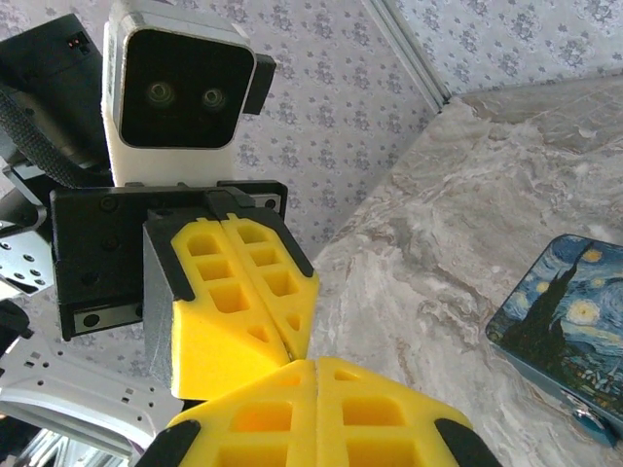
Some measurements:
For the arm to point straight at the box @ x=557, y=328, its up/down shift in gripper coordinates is 12.9 centimeters down.
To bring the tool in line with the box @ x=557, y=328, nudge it right.
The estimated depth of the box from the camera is 30.8 centimeters.
